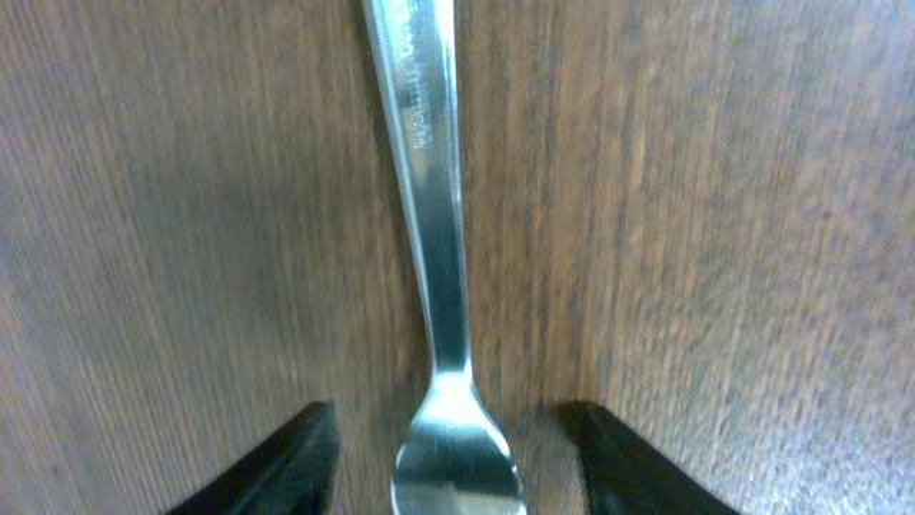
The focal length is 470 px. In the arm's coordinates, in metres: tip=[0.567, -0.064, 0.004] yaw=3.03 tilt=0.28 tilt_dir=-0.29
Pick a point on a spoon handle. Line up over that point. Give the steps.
Spoon handle: pixel (411, 23)
Going straight down, the gripper lands at: (452, 426)
Error right in the image ~ -0.009 m
Error up in the image ~ 0.074 m
Image right, in the arm's axes = (cos(yaw), sin(yaw)) = (cos(3.03), sin(3.03)) = (-0.994, 0.111)
Image up, in the arm's axes = (-sin(yaw), cos(yaw)) = (-0.111, -0.994)
Move = error right * image right + error up * image up = -0.009 * (-0.994, 0.111) + 0.074 * (-0.111, -0.994) = (0.001, -0.075) m
New position = tip + move = (0.567, -0.064) + (0.001, -0.075) = (0.568, -0.139) m
Length of the move = sqrt(0.001**2 + (-0.075)**2) = 0.075 m
Lined up already (within 0.02 m)? 0.075 >= 0.02, so no
